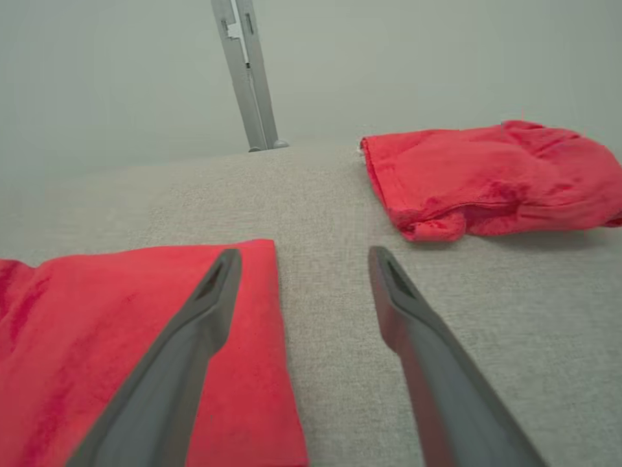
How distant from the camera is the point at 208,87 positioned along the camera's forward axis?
0.587 m

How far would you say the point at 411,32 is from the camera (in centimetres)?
54.0

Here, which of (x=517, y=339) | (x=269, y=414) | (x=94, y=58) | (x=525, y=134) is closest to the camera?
(x=269, y=414)

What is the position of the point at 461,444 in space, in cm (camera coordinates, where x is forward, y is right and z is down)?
(5.7, 2.7, 3.7)

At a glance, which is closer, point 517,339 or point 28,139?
point 517,339

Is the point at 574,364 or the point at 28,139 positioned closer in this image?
the point at 574,364

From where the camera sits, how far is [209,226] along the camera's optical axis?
0.929ft

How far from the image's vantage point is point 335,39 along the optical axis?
0.543 metres

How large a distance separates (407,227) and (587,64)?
2.055 ft

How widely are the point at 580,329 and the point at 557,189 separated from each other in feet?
0.282

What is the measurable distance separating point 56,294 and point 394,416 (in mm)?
216

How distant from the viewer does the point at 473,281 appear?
0.212 metres

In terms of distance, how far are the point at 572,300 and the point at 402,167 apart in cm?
14.7

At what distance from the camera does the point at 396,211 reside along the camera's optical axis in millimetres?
233

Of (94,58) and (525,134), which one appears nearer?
(525,134)

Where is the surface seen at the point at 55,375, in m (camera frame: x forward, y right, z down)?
(0.159, -0.137, 0.077)

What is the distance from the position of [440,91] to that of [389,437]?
0.615 metres

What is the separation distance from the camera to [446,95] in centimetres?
61.0

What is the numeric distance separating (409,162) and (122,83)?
576mm

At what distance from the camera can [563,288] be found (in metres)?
0.204

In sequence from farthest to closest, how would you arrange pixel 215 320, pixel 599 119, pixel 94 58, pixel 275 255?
pixel 599 119 > pixel 94 58 > pixel 275 255 > pixel 215 320

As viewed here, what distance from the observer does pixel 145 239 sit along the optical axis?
0.284 m

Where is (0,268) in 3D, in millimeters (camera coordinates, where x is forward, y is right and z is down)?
(202, -215, 25)
